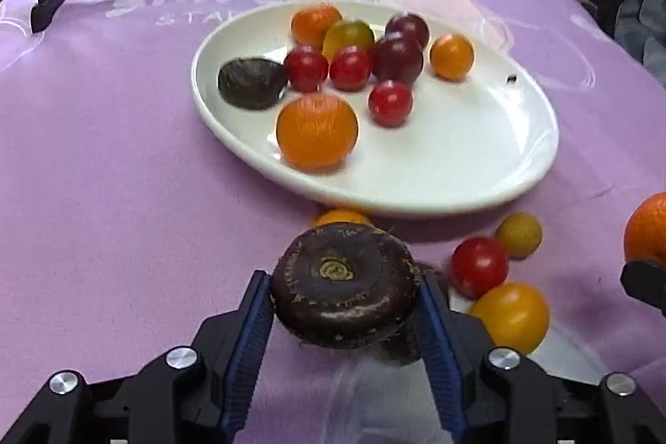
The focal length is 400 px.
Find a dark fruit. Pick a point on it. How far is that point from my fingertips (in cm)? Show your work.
Where the fingertips would meet: at (340, 288), depth: about 13.1 cm
Dark fruit: at (345, 294), depth: about 10.5 cm
Forward = object depth - fingertip depth = 10.5 - 13.1 = -2.6 cm
Right of the fingertips: about 0.2 cm
Down from the fingertips: about -0.5 cm
Distance = sqrt(forward^2 + right^2 + down^2) = sqrt((-2.6)^2 + 0.2^2 + (-0.5)^2) = 2.7 cm
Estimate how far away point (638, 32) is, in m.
0.852
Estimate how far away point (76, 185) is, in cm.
20.2
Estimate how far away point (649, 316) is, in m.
0.192
